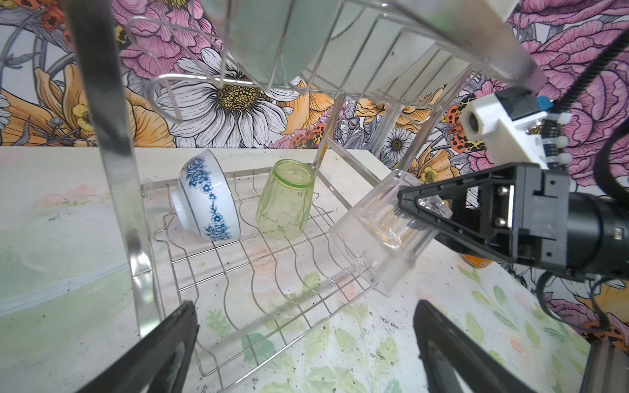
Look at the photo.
In centimetres, how far is the green tumbler from the fingertips along x, y and z, given camera axes x right, y down, z forward? Positive values mean it lies in that axis's positive direction from the fingertips. Answer: (-3.3, -2.1, 21.6)
